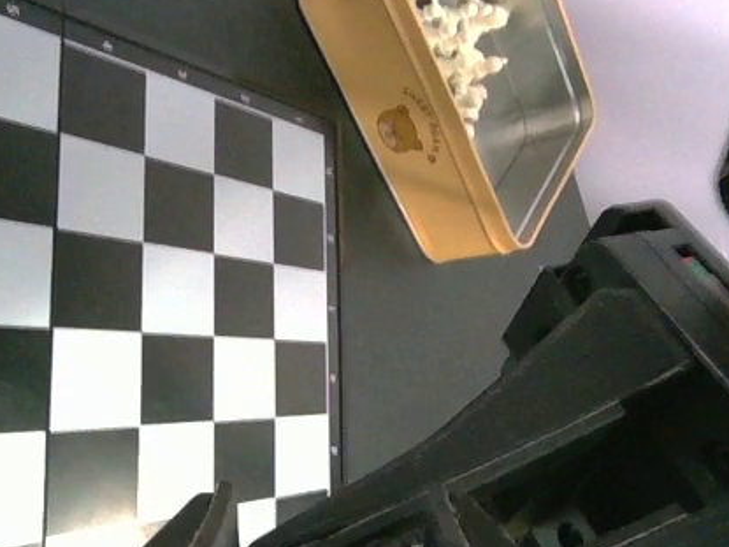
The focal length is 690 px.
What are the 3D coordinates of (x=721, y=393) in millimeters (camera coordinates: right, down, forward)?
(57, 19, 112)

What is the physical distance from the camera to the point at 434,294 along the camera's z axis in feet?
1.330

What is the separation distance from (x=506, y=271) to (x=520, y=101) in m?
0.124

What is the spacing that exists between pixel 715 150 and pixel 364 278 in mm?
393

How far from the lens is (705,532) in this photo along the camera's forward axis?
0.318ft

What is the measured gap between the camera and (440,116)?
1.129ft

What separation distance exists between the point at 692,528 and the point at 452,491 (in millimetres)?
34

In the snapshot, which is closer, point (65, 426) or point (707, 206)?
point (65, 426)

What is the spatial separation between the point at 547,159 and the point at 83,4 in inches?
12.45

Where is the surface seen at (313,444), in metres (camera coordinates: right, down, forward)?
(-0.022, 0.072, 0.290)

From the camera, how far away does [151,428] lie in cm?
23.0

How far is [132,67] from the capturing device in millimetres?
243

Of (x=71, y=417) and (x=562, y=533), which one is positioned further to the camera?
(x=71, y=417)

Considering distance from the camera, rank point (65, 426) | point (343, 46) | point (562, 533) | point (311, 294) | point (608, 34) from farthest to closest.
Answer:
point (608, 34), point (343, 46), point (311, 294), point (65, 426), point (562, 533)

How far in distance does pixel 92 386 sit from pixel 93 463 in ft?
0.080

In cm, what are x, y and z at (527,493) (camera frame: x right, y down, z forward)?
(3.2, 4.3, 13.5)

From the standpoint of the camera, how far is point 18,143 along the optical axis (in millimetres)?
206

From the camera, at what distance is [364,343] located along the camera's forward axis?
1.147 feet

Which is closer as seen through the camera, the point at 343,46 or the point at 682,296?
the point at 682,296

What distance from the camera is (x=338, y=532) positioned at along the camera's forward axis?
0.249 ft

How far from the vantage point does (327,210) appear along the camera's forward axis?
0.316 metres

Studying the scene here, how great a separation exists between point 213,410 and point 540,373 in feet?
0.541

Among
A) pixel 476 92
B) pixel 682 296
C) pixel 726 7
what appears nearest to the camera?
pixel 682 296
